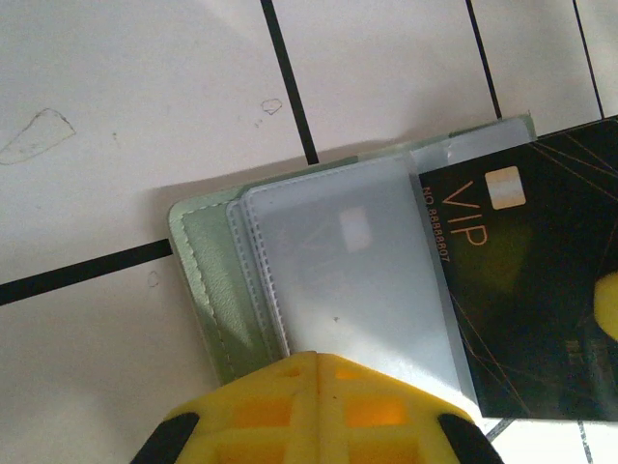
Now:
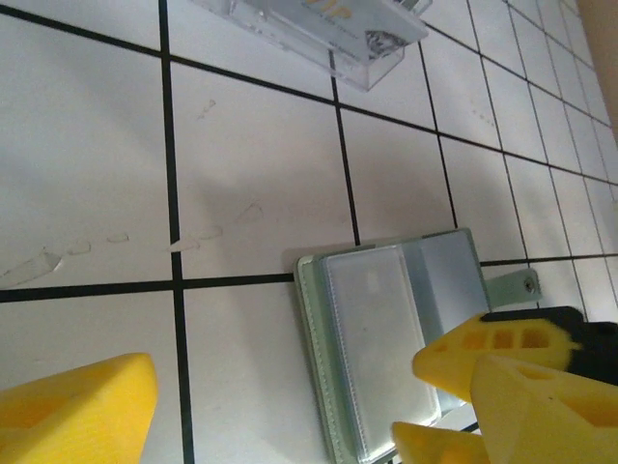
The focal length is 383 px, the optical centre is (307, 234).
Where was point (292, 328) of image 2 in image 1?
[186, 343]
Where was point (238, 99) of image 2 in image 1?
out of view
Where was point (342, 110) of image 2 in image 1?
out of view
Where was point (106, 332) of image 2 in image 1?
out of view
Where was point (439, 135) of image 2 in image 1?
out of view
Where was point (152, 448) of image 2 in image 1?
out of view
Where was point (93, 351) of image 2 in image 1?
out of view
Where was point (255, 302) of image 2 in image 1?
[87, 317]
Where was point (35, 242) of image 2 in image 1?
out of view
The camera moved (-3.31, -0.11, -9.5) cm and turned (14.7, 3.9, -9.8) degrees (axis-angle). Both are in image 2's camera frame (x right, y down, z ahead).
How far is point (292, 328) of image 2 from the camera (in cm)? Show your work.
In image 1: (186, 343)
Lens distortion: small
With the camera's turn undone = (186, 343) rotated by (-14.7, -3.9, 9.8) degrees = (113, 436)
Parallax in x = 113 - 292 = -179 px
Pixels from centre = 113 - 307 = -194 px
Depth = (focal length * move right - pixels from centre * move ahead) / parallax = (383 * (-3.31) - (-194) * (-9.5)) / (-179) = (-1267.73 - 1843) / (-179) = -3110.73 / (-179) = 17.4 cm
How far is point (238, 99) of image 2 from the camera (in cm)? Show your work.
In image 1: out of view, so can't triangulate
Estimated depth ≈ 18.4 cm
